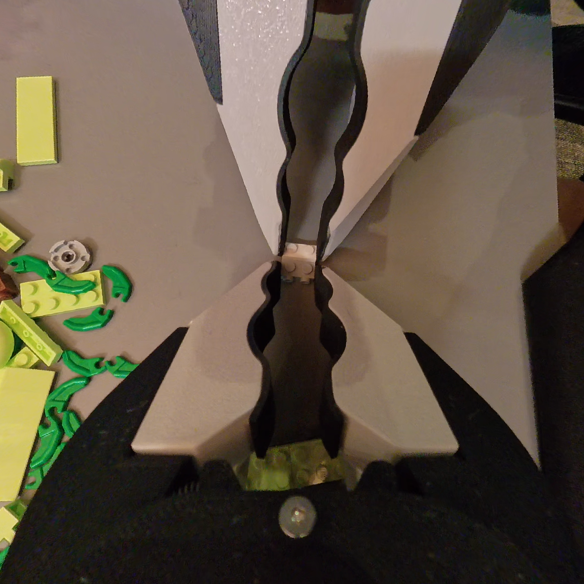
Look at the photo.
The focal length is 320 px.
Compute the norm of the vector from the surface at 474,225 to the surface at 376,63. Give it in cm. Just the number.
10.9
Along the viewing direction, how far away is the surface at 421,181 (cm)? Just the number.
17.2
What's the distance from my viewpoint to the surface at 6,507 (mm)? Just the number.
118
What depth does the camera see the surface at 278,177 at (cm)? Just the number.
11.7
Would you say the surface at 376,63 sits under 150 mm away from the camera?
yes
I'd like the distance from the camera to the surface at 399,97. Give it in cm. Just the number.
10.0
